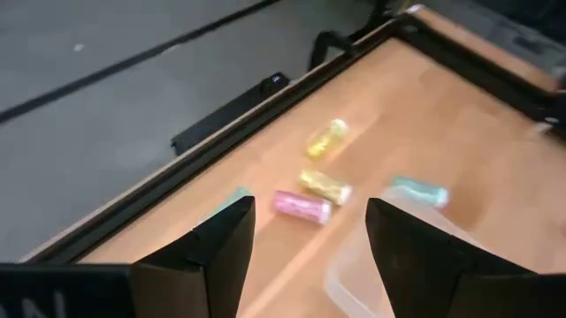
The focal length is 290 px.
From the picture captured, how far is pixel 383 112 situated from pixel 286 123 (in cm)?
16.8

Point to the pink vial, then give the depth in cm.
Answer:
(302, 206), 32.0 cm

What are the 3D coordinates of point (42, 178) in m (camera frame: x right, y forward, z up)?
(-0.984, 1.144, -0.069)

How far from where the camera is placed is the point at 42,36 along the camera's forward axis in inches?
61.42

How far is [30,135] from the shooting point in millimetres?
1242

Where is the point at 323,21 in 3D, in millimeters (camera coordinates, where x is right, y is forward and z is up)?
(281, 2114, 1041)

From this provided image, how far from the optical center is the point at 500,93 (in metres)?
0.54

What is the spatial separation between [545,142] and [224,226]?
62.2 cm

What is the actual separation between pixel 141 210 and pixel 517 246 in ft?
1.48

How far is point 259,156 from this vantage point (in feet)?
1.21

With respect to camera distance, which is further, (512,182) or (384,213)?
(512,182)

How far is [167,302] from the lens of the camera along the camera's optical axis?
4.6 cm

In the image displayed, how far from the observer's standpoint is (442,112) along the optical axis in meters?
0.49

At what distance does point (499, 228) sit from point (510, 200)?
59 mm

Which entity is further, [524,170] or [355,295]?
[524,170]

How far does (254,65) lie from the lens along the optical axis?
1.70 metres

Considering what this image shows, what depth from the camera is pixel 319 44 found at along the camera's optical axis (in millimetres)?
537

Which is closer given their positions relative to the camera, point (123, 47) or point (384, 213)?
point (384, 213)
